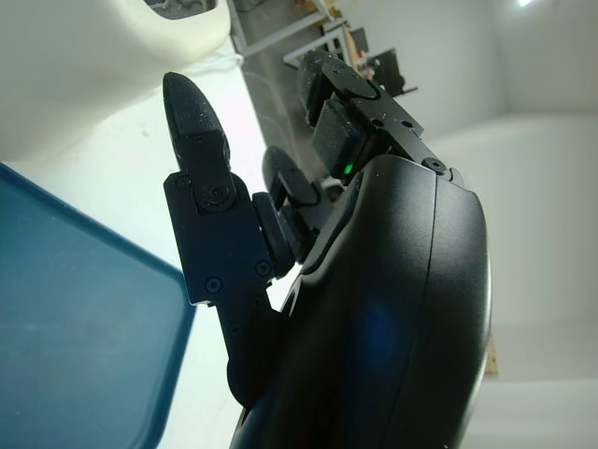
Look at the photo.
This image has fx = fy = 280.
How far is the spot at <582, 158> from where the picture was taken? 2613 mm
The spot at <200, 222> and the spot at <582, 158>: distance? 3834 mm
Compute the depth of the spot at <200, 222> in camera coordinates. 76 mm
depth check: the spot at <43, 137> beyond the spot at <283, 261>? Yes
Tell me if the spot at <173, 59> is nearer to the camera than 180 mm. Yes
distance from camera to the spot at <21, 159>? 197 mm
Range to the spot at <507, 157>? 2902 mm
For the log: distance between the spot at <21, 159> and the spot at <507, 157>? 3696 mm
